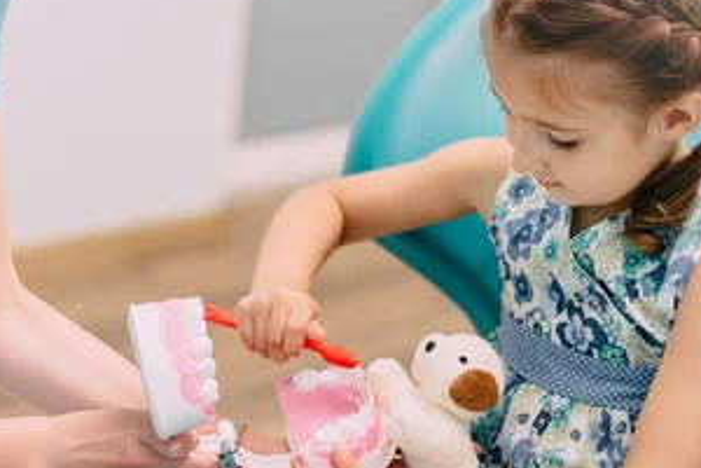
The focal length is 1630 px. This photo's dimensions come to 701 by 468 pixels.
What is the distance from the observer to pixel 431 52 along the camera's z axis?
1231 mm

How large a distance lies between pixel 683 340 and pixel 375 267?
1910mm

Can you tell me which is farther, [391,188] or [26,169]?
[26,169]

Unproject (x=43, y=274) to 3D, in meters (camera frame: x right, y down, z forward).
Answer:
(-0.51, 0.07, 2.70)

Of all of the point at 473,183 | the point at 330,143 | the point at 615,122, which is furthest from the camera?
the point at 330,143

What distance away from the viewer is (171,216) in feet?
9.47

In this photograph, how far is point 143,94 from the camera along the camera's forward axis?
2.75 m

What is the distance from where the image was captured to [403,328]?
2.65 metres

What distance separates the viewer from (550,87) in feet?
3.18

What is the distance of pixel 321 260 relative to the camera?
3.72 ft

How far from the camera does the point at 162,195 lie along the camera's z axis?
2.86m

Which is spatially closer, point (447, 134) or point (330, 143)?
point (447, 134)

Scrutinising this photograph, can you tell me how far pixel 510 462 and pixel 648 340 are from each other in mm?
127

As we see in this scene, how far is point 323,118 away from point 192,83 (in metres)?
0.52

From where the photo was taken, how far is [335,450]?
3.19ft

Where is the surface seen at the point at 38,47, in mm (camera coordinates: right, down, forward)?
(-492, -293, 2560)

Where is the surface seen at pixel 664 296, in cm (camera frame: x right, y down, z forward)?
(19, 4, 101)

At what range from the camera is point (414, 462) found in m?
1.02

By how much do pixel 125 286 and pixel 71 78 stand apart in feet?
1.16

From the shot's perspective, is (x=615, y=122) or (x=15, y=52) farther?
(x=15, y=52)

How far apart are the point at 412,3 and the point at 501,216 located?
7.41ft

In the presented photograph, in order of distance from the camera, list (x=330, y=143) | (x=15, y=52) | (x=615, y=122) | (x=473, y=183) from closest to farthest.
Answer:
(x=615, y=122), (x=473, y=183), (x=15, y=52), (x=330, y=143)

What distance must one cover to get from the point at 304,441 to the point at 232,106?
2.08m
